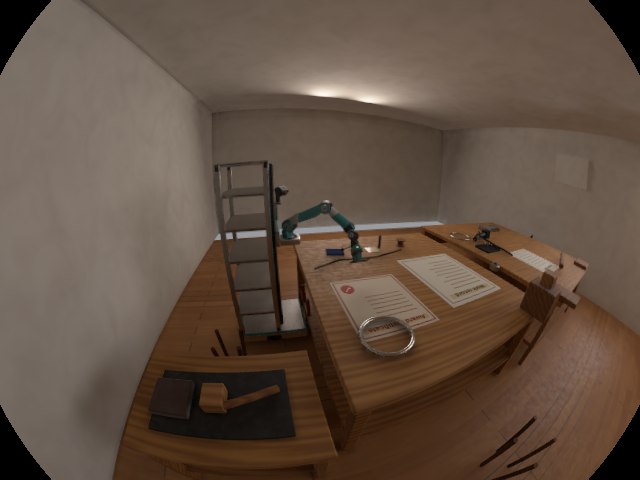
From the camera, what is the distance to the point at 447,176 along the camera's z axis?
5.89 m

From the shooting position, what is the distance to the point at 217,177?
54.17 inches

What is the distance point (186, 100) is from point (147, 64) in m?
1.42

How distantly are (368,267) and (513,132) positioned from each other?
5249mm

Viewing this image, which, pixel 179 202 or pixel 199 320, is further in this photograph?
pixel 179 202

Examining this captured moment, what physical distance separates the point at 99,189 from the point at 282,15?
6.968 feet

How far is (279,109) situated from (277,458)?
573.0 cm

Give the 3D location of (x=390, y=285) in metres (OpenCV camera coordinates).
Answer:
(0.513, 0.331, 1.500)

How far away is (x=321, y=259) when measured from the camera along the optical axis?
6.365 ft

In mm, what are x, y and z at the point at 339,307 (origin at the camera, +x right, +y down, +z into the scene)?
(119, 412, 1277)

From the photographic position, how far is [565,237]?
2345mm

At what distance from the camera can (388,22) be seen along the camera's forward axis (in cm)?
120.0

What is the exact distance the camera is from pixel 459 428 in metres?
0.92

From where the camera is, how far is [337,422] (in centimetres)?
116.1

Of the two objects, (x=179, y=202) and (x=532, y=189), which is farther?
(x=532, y=189)

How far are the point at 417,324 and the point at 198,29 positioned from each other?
9.788 feet

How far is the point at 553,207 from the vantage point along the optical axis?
2.60 meters

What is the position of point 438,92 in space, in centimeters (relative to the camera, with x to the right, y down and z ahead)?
(203.9, -253.7, 273.5)

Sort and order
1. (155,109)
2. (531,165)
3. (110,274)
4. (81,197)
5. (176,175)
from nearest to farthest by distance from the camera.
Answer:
(81,197)
(110,274)
(155,109)
(176,175)
(531,165)

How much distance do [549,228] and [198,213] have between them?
23.844 feet

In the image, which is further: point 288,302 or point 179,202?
point 179,202

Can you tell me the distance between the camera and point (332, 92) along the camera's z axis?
347.3 centimetres

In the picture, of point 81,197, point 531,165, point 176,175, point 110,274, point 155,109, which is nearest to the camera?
point 81,197
